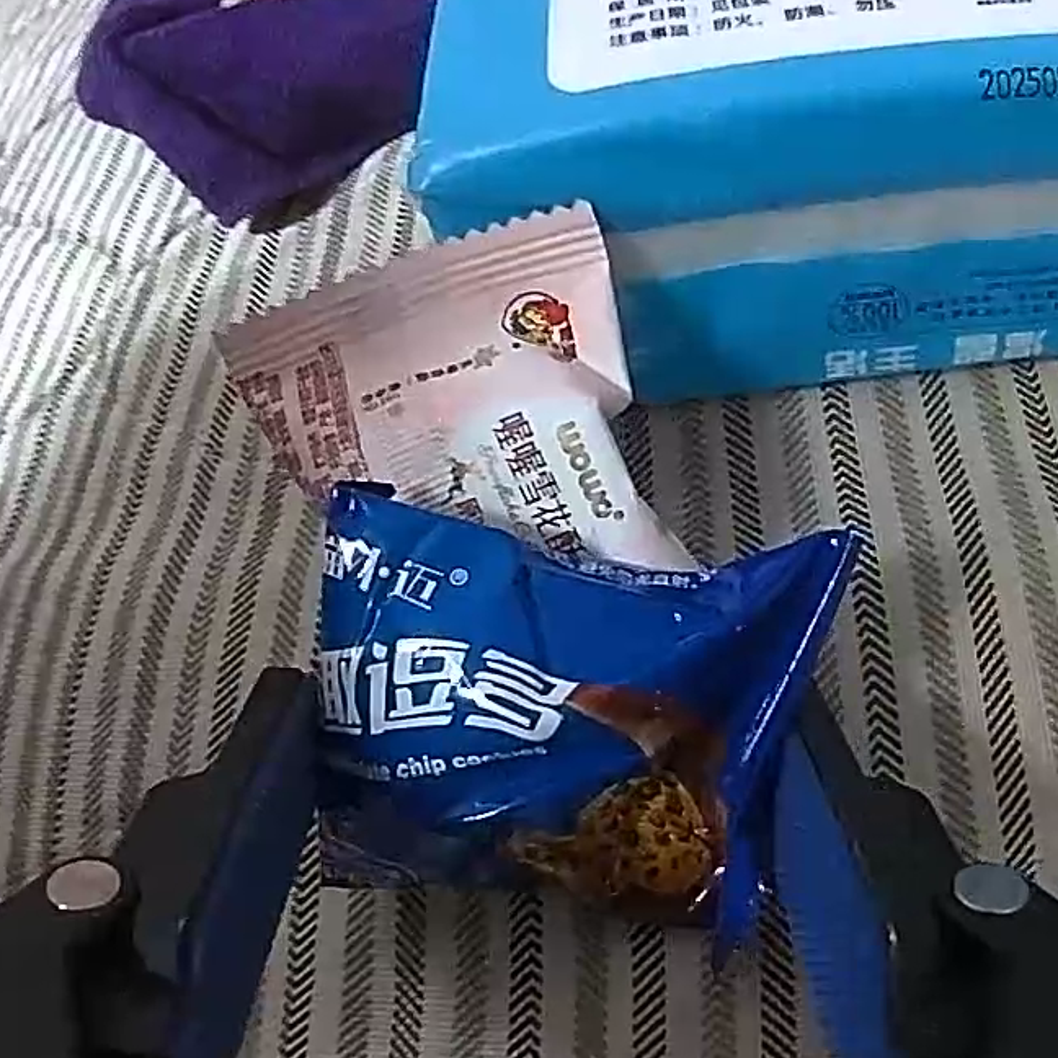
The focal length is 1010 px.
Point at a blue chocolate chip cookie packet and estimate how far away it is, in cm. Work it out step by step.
Location: (521, 714)
Opposite edges: (321, 698), (781, 741)
Span in pixels = √((781 - 321)² + (741 - 698)²) = 462 px
Actual span ≈ 5.1 cm
Distance = focal length · actual span / span in pixels = 1010 · 5.1 / 462 = 11.1 cm
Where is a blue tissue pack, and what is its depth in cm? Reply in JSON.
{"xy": [967, 80], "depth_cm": 10.6}
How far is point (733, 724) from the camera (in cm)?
10.5
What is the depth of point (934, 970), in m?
0.07
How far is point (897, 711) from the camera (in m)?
0.12
